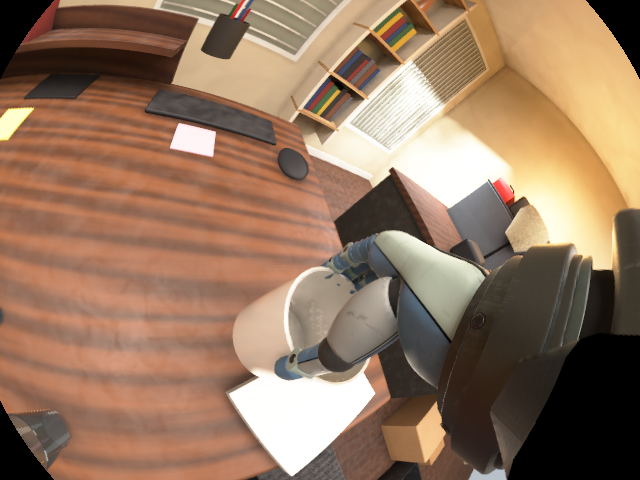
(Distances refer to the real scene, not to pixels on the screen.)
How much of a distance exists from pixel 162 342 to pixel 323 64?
1.85 m

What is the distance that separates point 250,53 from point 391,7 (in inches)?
42.45

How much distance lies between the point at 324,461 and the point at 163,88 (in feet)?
5.75

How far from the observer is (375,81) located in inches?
56.25

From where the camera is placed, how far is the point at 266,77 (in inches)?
53.89

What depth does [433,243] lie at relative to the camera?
0.97 meters

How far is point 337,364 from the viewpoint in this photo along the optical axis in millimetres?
80

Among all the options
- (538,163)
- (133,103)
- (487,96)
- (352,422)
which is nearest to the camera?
(352,422)

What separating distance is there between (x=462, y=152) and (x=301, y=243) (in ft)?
8.10

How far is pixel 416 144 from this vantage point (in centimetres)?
242.4

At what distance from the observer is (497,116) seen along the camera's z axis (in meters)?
1.57

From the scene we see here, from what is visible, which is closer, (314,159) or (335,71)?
(335,71)

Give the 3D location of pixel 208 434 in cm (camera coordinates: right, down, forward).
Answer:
(-14.0, 24.5, 16.6)

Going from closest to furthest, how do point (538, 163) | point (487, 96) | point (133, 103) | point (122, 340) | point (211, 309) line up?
point (122, 340) → point (211, 309) → point (133, 103) → point (538, 163) → point (487, 96)

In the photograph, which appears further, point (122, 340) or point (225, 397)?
point (225, 397)

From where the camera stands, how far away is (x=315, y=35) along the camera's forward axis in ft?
3.66

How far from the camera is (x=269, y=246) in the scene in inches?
15.34

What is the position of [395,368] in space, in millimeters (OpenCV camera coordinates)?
(438, 746, 1048)

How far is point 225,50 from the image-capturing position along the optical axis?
34.9 centimetres

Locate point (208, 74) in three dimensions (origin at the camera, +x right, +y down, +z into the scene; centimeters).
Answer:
(-86.5, -128.4, 116.8)

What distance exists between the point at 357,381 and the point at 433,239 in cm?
86.1

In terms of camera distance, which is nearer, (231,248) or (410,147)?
(231,248)

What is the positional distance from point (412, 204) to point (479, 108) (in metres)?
2.06
